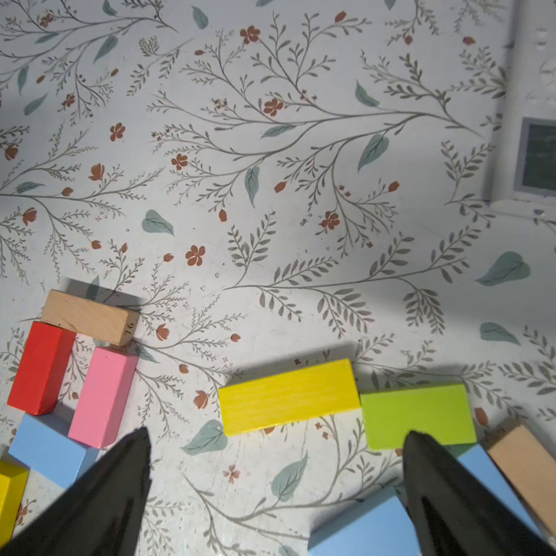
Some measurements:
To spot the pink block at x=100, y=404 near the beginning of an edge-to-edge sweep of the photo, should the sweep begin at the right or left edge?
left

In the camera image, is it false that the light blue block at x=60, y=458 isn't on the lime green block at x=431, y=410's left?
yes

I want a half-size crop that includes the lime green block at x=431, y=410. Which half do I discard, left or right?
left

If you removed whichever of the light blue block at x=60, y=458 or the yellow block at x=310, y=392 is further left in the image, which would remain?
the yellow block

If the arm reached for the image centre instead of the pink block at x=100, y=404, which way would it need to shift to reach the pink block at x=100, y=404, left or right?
left

